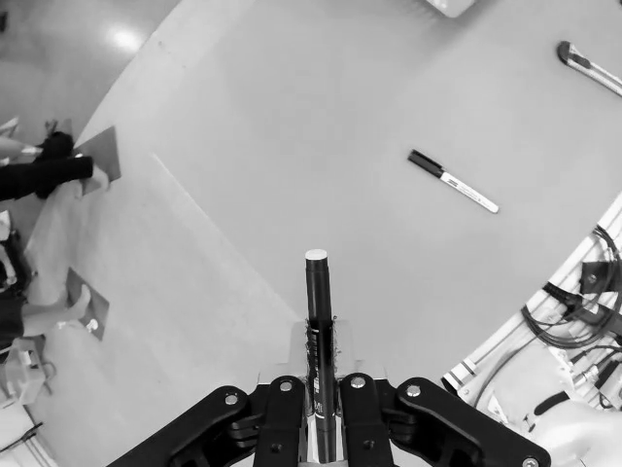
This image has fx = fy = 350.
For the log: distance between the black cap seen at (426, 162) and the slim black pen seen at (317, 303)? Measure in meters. 0.340 m
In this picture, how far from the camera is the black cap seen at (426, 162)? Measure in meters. 0.422 m
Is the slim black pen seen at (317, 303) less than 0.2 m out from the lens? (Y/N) Y
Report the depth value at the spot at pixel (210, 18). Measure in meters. 1.386 m
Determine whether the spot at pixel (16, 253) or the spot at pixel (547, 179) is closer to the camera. The spot at pixel (547, 179)
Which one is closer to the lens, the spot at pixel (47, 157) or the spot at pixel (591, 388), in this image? The spot at pixel (591, 388)
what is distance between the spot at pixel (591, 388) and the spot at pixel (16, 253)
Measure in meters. 2.972 m
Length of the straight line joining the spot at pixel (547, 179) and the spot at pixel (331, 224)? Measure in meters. 0.306 m
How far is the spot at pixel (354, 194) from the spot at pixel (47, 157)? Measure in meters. 1.897 m
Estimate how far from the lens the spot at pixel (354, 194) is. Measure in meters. 0.457 m
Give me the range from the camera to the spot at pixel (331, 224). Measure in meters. 0.468 m
